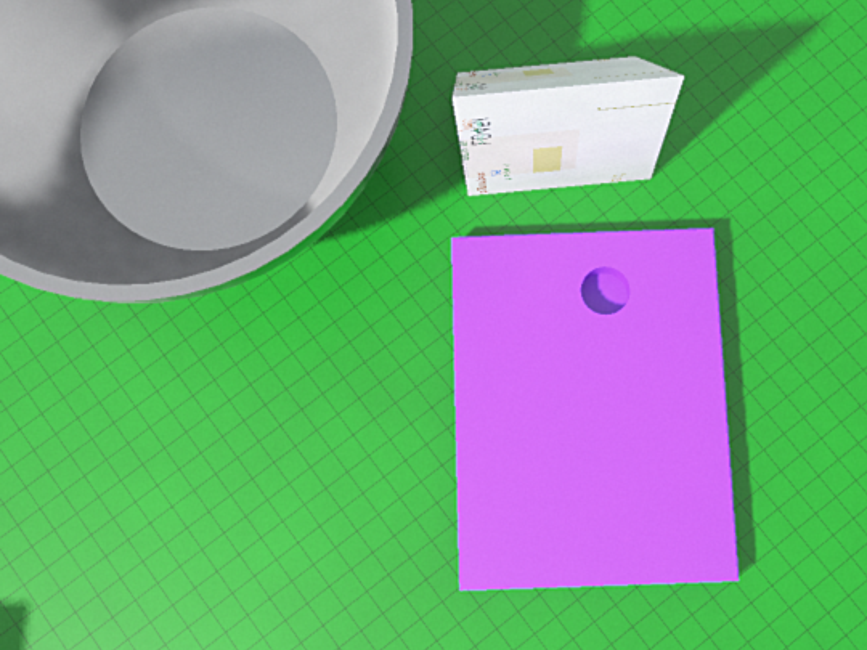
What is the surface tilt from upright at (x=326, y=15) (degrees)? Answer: 28
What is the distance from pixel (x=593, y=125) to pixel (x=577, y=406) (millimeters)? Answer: 85
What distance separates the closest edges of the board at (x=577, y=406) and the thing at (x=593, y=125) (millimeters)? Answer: 17
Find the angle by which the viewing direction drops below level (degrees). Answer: 78
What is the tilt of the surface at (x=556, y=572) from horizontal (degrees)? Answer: 0
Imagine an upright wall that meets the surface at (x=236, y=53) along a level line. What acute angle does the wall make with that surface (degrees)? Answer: 90
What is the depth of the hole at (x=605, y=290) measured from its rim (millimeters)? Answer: 9
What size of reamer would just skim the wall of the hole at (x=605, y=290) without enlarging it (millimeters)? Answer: 15
